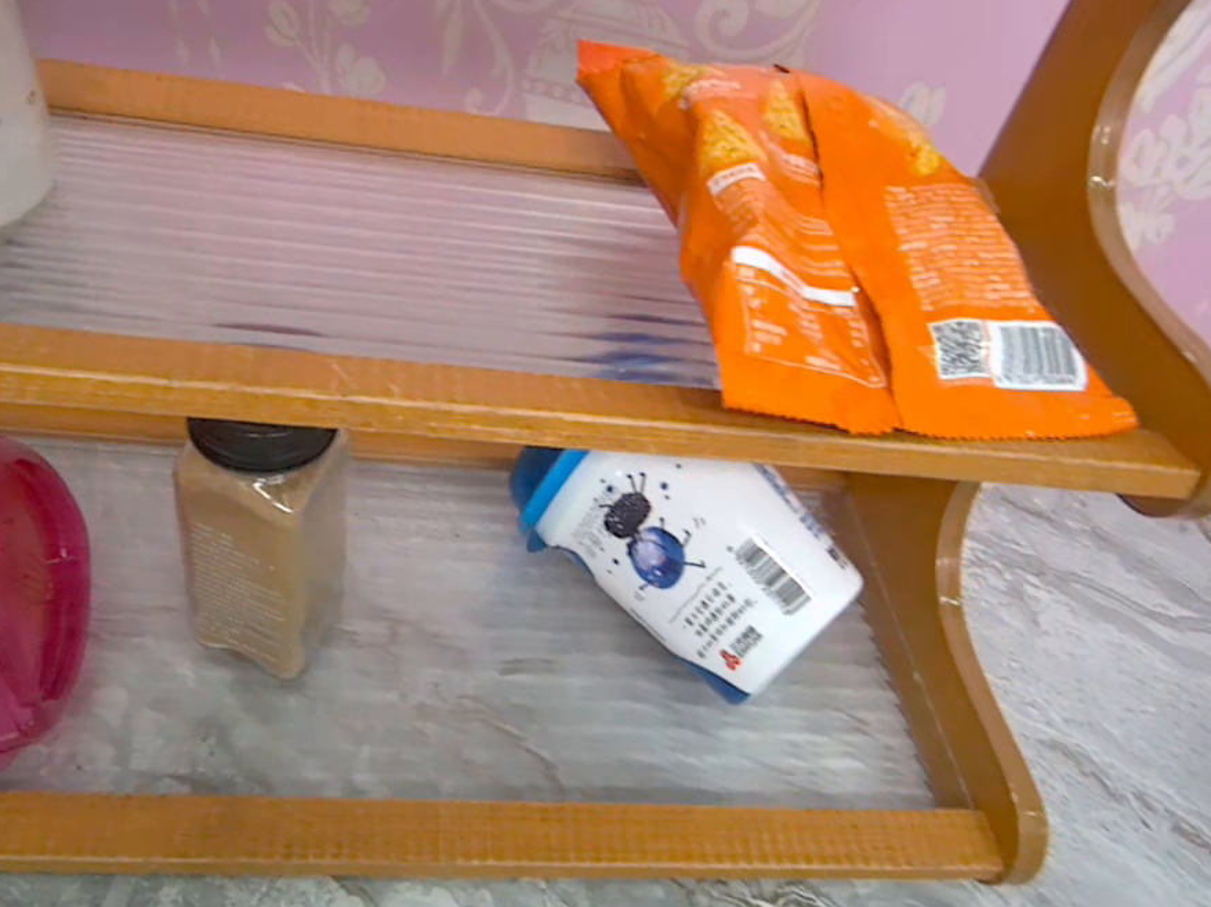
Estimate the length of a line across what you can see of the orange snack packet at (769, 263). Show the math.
True span ≈ 11.3 cm
Edge pixels: (678, 62), (845, 429)
Span in pixels = √((845 - 678)² + (429 - 62)²) = 403 px
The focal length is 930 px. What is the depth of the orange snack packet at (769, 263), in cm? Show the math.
Distance = focal length × true span / span in pixels = 930 × 11.3 / 403 = 26.1 cm
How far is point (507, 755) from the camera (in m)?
0.33
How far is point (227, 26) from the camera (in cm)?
46.5
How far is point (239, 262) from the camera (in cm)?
25.6
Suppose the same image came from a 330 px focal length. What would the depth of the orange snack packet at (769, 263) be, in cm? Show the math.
Distance = focal length × true span / span in pixels = 330 × 11.3 / 403 = 9.3 cm
